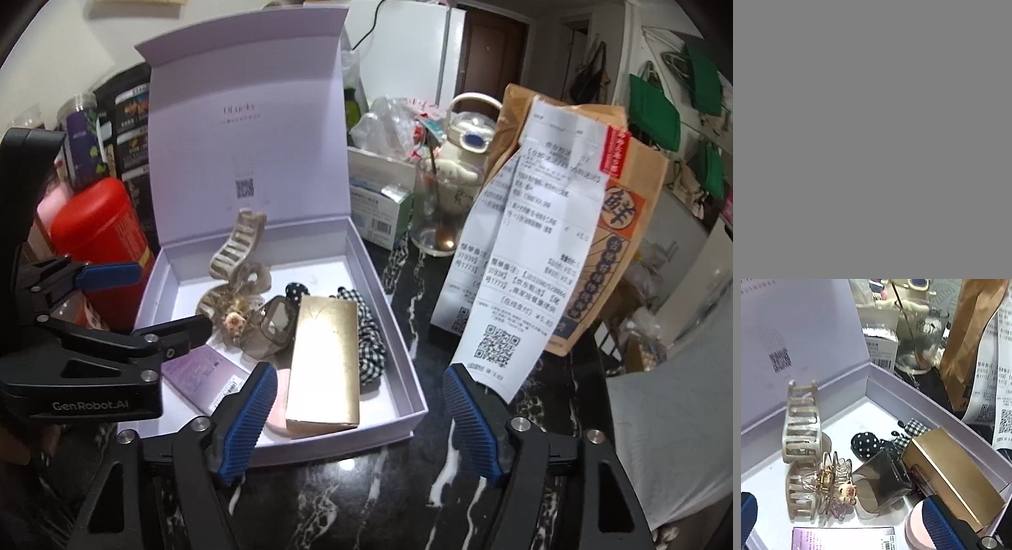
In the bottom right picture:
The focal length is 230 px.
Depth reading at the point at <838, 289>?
22.5 centimeters
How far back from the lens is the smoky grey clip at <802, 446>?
18.4 centimeters
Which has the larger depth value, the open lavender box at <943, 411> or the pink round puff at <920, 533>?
The open lavender box
